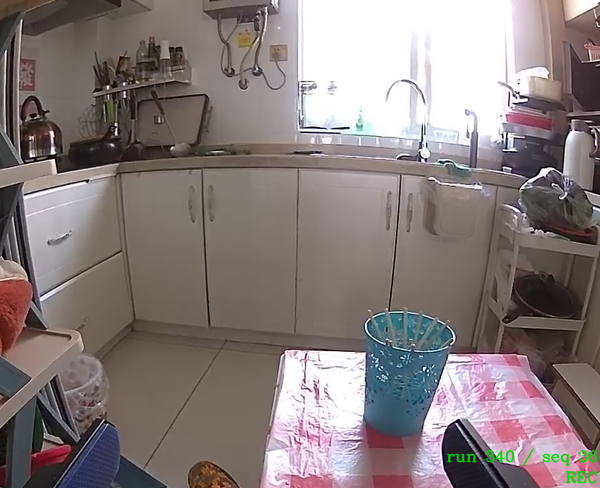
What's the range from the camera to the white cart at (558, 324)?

about 4.0 feet

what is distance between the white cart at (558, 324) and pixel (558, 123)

about 3.1 feet

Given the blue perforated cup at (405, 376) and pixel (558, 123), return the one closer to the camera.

the blue perforated cup at (405, 376)

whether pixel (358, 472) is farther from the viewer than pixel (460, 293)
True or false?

false

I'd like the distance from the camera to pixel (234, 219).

about 5.1 feet

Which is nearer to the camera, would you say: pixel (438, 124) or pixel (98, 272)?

pixel (98, 272)

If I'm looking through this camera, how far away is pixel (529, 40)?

about 5.6 feet

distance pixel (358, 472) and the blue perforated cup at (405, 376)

about 0.5 feet

